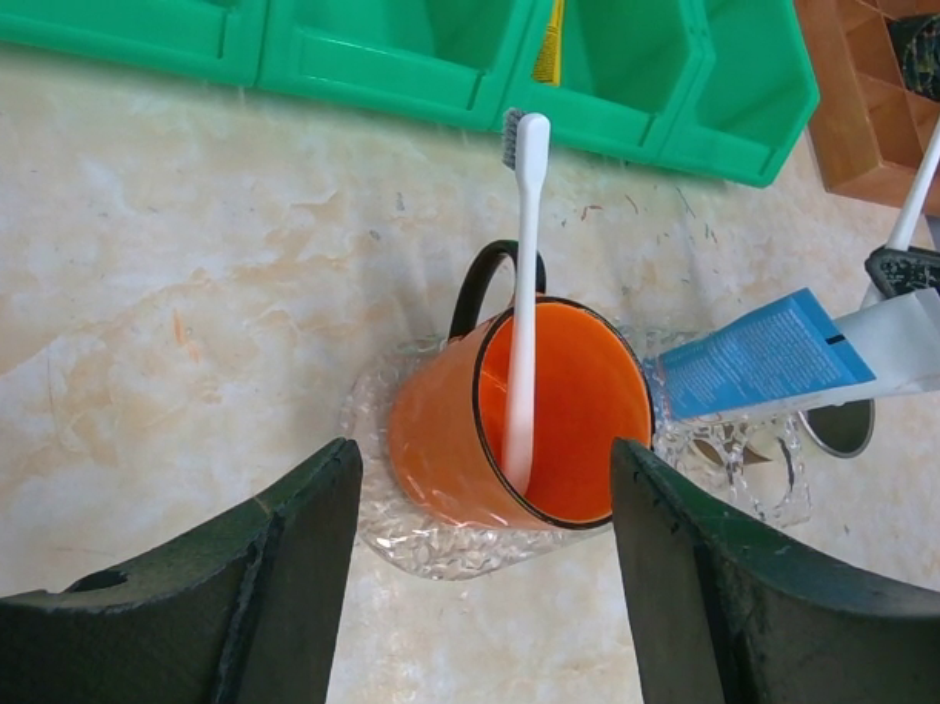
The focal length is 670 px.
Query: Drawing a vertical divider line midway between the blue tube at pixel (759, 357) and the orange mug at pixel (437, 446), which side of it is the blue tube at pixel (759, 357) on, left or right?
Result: Right
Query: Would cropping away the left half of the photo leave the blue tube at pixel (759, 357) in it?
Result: Yes
